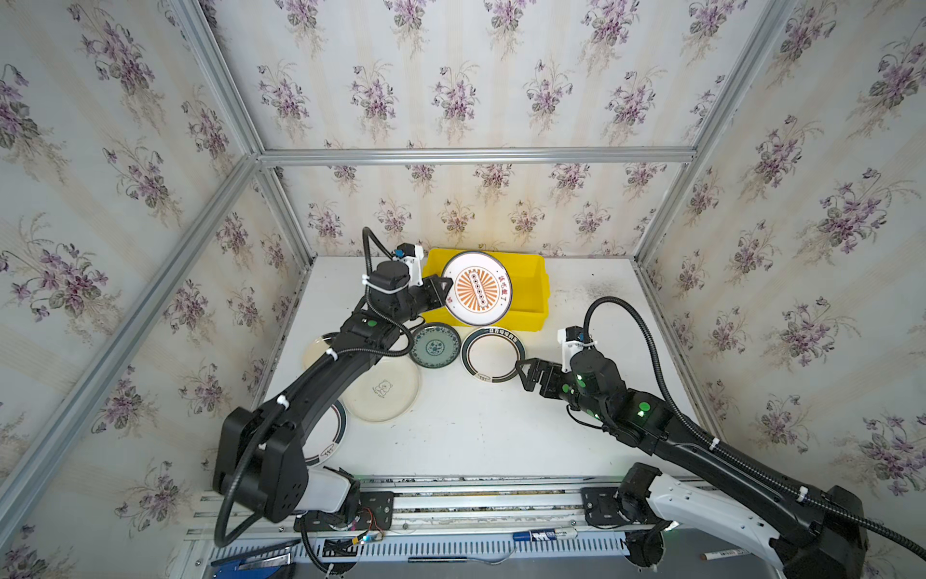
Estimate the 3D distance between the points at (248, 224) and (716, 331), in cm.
128.4
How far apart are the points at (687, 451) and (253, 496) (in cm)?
56.5
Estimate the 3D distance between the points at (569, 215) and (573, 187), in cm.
10.0
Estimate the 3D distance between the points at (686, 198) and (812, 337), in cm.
52.9
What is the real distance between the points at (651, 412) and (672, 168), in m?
0.815
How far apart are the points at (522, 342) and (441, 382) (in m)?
0.254
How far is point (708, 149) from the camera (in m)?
0.957
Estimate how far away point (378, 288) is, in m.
0.595
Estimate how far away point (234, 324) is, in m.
0.894
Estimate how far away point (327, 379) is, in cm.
48.6
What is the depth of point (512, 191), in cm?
111.9
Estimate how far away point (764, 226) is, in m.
0.807
